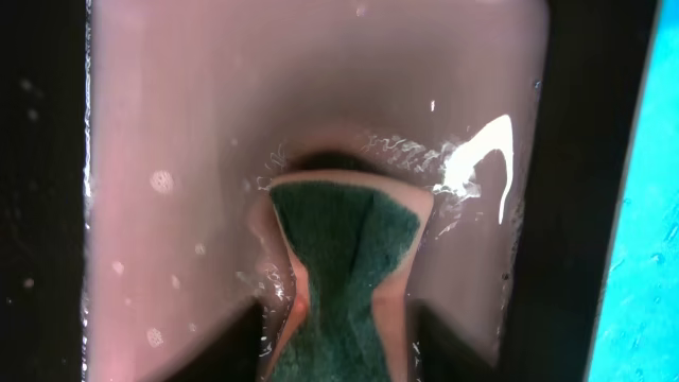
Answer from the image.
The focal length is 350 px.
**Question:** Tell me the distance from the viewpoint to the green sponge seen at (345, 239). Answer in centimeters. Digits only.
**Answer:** 9.1

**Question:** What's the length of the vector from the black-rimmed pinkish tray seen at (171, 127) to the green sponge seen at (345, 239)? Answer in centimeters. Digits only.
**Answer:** 9.3

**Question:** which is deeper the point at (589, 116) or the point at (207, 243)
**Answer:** point at (207, 243)

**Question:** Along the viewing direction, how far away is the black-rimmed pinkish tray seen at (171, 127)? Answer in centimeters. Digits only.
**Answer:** 13.8

